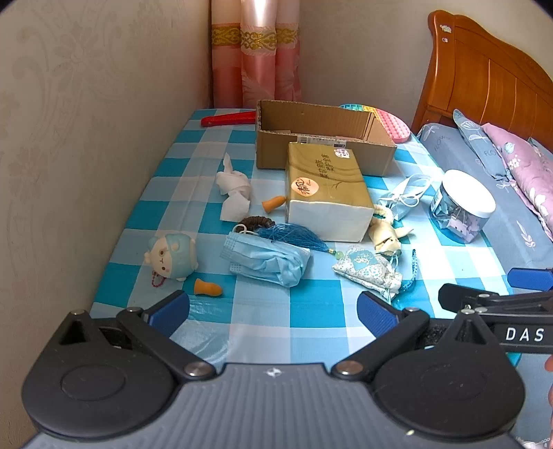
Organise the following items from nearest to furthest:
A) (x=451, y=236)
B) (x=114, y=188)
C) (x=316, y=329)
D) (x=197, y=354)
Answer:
1. (x=197, y=354)
2. (x=316, y=329)
3. (x=114, y=188)
4. (x=451, y=236)

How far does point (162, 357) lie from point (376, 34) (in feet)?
4.46

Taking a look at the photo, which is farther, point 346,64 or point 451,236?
point 346,64

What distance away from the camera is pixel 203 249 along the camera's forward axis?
0.29 metres

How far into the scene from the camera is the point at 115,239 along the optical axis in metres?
0.29

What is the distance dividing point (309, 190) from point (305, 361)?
17.4cm

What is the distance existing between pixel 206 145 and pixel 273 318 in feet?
1.13

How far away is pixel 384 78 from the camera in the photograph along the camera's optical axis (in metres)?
1.03

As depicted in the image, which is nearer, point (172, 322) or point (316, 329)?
point (172, 322)

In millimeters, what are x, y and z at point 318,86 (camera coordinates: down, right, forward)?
(-718, 226, 1112)

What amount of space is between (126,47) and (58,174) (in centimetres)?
19.1

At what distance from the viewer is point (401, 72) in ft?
3.26

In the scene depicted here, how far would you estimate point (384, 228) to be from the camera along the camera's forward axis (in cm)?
28.9

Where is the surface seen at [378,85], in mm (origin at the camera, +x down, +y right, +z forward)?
(-746, 536, 1070)

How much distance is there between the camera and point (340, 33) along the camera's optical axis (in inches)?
35.16

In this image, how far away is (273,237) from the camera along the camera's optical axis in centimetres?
28.0

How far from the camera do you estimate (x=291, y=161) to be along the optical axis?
31.4cm

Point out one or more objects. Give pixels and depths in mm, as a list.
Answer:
- crumpled blue face mask (268,259): 248 mm
- gold tissue pack (326,193): 271 mm
- crumpled white tissue (233,191): 324 mm
- blue tassel (293,235): 289 mm
- small plush toy (172,255): 231 mm
- orange earplug (273,203): 325 mm
